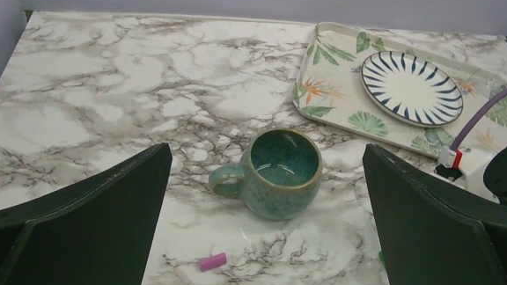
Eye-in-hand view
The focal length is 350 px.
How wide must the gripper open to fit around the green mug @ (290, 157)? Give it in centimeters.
~9.9 centimeters.

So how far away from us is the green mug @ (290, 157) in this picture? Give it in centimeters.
~47.7 centimeters.

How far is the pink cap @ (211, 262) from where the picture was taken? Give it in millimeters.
~394 millimeters.

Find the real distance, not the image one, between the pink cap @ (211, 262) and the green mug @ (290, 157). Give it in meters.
~0.166 meters.

